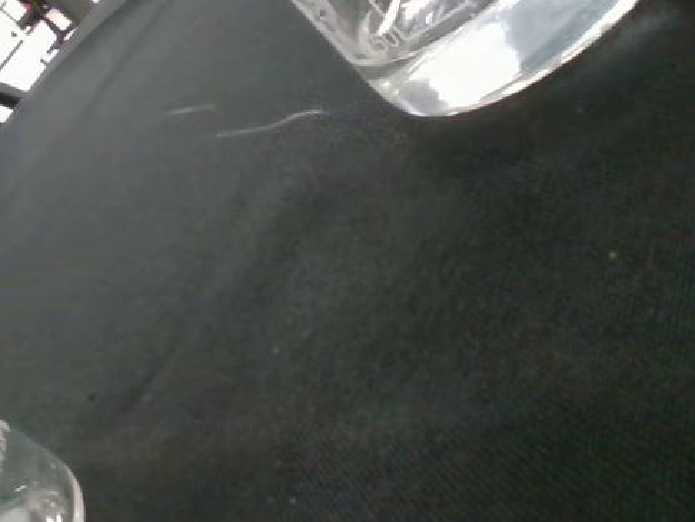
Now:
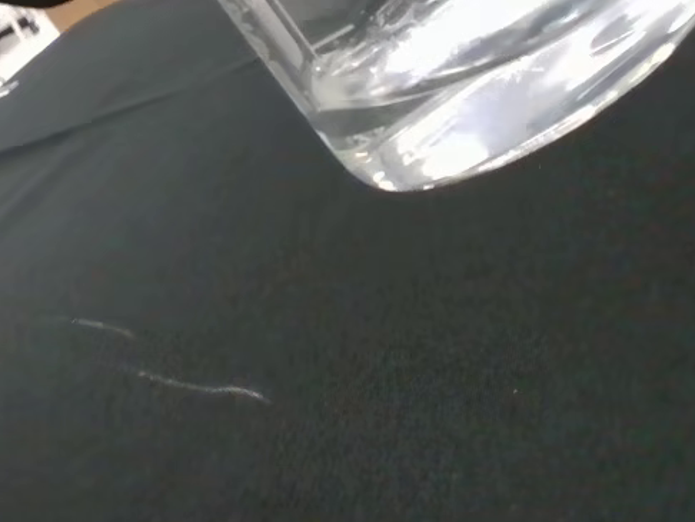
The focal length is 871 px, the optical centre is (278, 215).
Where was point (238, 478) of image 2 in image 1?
[300, 192]
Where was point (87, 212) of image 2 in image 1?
[189, 22]
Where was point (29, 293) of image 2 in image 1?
[138, 108]
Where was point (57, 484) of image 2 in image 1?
[148, 251]
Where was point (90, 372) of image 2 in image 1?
[181, 151]
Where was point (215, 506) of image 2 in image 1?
[277, 224]
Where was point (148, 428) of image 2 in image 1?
[224, 179]
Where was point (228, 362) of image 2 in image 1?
[298, 96]
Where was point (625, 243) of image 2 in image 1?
out of view
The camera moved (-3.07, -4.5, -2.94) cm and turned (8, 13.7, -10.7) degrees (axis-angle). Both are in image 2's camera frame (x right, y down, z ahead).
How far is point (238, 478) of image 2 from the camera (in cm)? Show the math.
In image 1: (300, 192)
Lens distortion: small
Corrected for the turn = (300, 192) rotated by (-8, -13.7, 10.7) degrees = (82, 299)
Shift in y = 299 - 478 = -179 px
Pixels from centre = 299 - 215 = 84 px
Depth = (focal length * move down - pixels from centre * move ahead) / shift = (871 * (-4.5) - 84 * (-2.94)) / (-179) = (-3919.5 - (-246.96)) / (-179) = -3672.54 / (-179) = 20.5 cm
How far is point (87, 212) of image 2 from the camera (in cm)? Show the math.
In image 1: (189, 22)
Lens distortion: small
Corrected for the turn = (189, 22) rotated by (-8, -13.7, 10.7) degrees = (3, 107)
Shift in y = 107 - 212 = -105 px
Pixels from centre = 107 - 215 = -108 px
Depth = (focal length * move down - pixels from centre * move ahead) / shift = (871 * (-4.5) - (-108) * (-2.94)) / (-105) = (-3919.5 - 317.52) / (-105) = -4237.02 / (-105) = 40.4 cm
